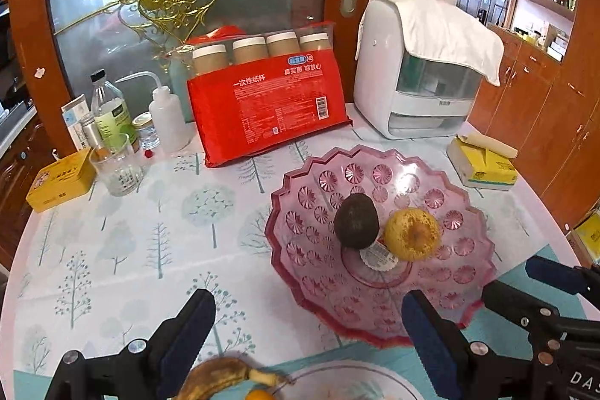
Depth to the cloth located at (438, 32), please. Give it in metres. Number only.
0.308
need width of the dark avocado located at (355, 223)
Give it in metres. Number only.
0.054
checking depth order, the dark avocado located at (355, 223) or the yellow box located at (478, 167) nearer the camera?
dark avocado
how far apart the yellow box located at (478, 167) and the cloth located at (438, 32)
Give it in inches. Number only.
9.8
